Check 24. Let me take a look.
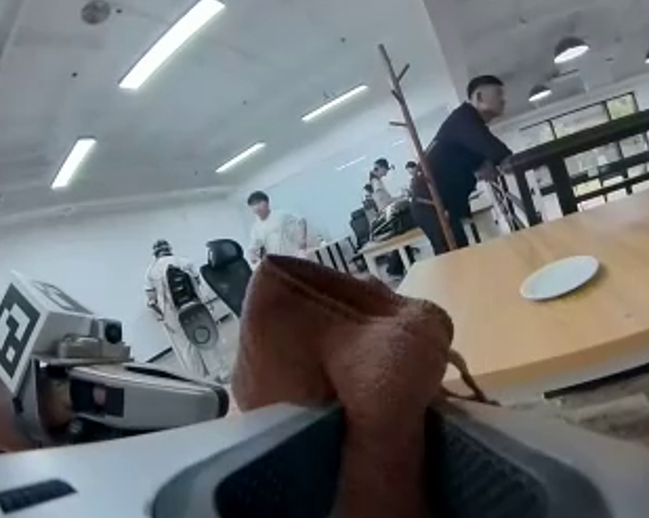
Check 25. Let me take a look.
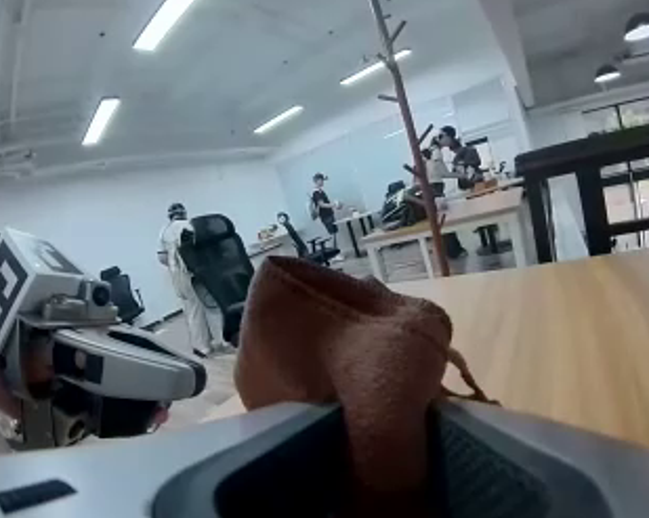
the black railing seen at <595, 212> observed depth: 2 feet
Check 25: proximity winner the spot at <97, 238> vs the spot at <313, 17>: the spot at <313, 17>
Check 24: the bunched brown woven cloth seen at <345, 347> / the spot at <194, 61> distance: 15 feet
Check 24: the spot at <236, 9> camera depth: 10 feet
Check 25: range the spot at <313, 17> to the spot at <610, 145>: 14 feet
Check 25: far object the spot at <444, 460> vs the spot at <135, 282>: the spot at <135, 282>
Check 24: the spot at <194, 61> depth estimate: 12 feet
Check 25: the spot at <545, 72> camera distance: 16 feet
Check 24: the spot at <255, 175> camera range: 22 feet
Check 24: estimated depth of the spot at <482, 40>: 14 feet
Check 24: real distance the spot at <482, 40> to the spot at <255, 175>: 17 feet
